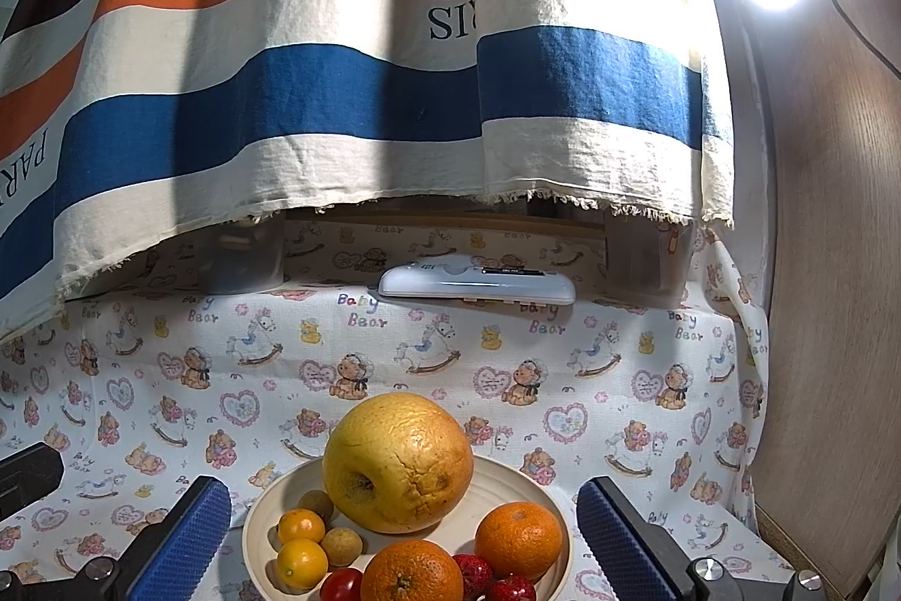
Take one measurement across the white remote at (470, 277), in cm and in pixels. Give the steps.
Physical span ≈ 13.4 cm
Edge pixels: (385, 272), (572, 284)
Span in pixels = √((572 − 385)² + (284 − 272)²) = 187 px
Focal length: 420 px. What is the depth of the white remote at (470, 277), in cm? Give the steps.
Depth = focal length × physical span ÷ span in pixels = 420 × 13.4 ÷ 187 = 30.1 cm
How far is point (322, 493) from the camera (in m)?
0.265
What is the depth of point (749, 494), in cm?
26.1
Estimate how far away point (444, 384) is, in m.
0.313
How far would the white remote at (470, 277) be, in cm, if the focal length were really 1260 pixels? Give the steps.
Depth = focal length × physical span ÷ span in pixels = 1260 × 13.4 ÷ 187 = 90.3 cm
